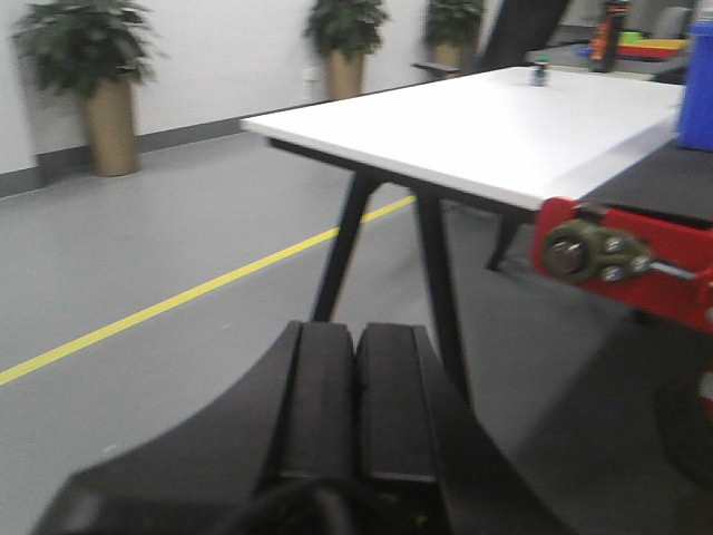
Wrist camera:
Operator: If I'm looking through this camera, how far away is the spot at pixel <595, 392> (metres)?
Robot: 1.510m
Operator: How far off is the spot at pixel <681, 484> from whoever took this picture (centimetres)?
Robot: 124.7cm
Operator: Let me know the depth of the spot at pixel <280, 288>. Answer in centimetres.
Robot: 194.3cm
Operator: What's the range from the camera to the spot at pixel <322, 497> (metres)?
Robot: 0.065m
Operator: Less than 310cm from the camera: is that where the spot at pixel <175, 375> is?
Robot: yep
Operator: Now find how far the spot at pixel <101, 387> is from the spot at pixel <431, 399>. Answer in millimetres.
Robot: 1580mm
